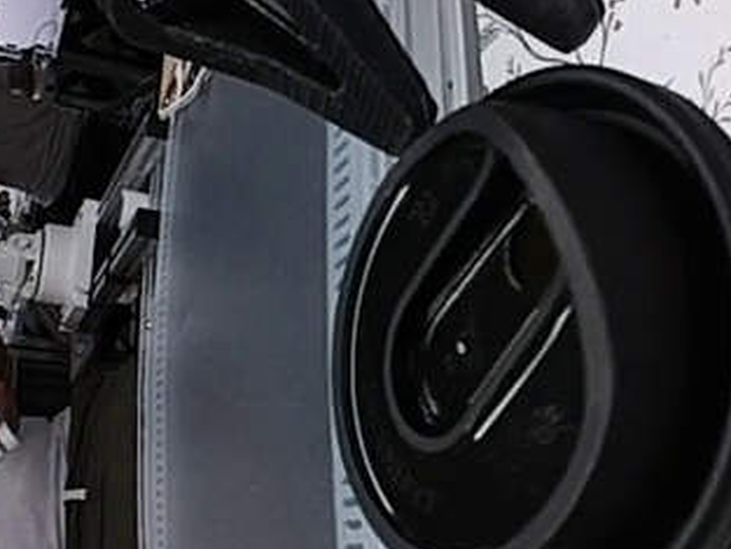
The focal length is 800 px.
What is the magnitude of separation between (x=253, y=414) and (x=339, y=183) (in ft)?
0.534

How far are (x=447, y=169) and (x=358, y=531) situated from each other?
28.7 cm

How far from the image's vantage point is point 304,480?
42.4 cm

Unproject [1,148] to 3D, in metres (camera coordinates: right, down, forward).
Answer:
(-1.244, -0.410, 2.498)

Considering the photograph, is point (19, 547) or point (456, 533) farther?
point (19, 547)

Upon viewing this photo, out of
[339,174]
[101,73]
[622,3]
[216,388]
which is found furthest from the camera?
[101,73]

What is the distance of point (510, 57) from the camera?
312mm

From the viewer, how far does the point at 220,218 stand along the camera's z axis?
611 millimetres

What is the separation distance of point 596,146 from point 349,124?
58 millimetres

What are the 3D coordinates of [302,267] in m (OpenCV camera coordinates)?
(-0.036, -0.004, 0.460)

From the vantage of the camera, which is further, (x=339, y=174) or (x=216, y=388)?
(x=216, y=388)

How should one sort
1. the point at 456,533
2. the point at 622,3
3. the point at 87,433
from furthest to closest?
1. the point at 87,433
2. the point at 622,3
3. the point at 456,533

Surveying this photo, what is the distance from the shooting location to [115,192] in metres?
0.943

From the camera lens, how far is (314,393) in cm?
42.6

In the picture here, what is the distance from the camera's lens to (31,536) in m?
0.948

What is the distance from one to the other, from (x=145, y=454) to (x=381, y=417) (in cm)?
67.5

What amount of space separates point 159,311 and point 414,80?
0.654 m

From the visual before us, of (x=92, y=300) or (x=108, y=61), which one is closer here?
(x=92, y=300)

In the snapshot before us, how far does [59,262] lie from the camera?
1.027 metres

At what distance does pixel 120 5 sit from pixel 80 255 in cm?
94.3

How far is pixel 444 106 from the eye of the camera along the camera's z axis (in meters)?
0.350

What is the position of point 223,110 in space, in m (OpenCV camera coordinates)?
(-0.121, -0.135, 0.652)

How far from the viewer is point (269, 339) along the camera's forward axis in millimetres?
488
